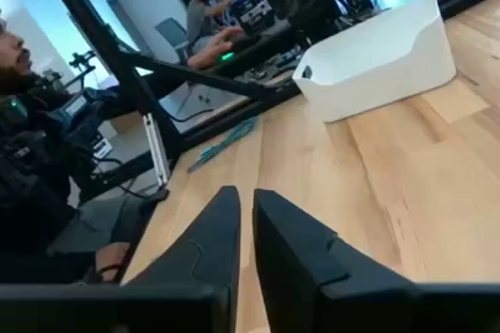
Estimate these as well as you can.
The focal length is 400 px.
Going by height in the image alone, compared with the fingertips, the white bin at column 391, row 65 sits higher.
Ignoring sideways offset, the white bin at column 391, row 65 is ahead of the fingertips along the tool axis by 379 millimetres.
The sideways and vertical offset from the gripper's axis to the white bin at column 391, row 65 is 203 millimetres right and 37 millimetres down.
